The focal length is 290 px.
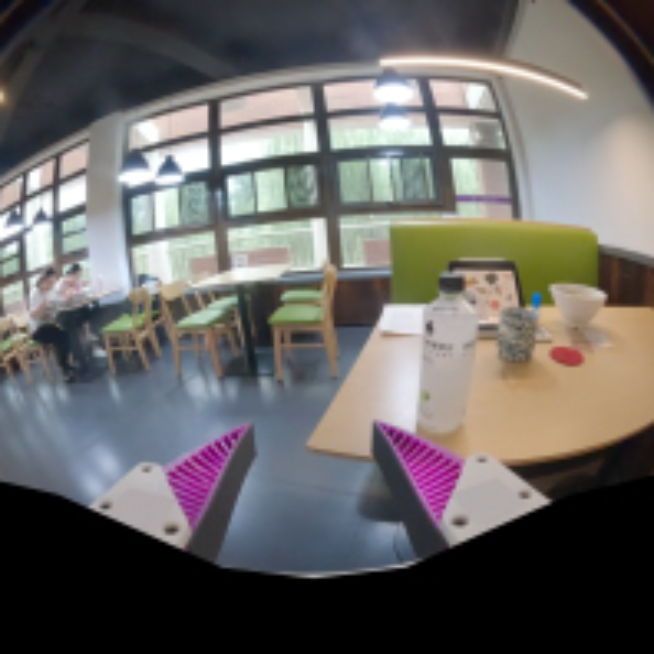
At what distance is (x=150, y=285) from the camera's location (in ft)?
8.411

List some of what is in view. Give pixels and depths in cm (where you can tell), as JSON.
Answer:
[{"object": "pale wooden table", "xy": [573, 414]}, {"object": "white cup", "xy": [576, 308]}, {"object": "clear plastic bottle", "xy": [447, 368]}, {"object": "patterned cup", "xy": [516, 335], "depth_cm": 45.7}, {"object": "green sofa", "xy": [477, 242], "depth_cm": 126.1}, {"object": "person", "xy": [51, 302]}]

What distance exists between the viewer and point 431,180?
2.828m

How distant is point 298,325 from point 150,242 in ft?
8.183

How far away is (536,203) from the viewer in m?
2.271

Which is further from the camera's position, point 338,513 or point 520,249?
point 520,249

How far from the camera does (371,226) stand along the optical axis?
123.47 inches

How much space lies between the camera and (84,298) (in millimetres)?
1926

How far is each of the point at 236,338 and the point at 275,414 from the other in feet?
4.607

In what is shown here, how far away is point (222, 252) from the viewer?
3270 millimetres

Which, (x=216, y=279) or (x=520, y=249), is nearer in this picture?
(x=520, y=249)

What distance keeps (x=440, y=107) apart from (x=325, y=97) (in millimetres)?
1401

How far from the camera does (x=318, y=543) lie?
836mm

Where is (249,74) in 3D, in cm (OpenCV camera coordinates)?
(-86.7, -292.0, 224.7)

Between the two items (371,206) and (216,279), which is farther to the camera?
(371,206)

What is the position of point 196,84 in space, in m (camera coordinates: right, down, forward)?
(-1.476, -2.787, 2.122)

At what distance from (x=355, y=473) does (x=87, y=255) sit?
371.3cm

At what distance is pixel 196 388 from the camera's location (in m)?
2.017
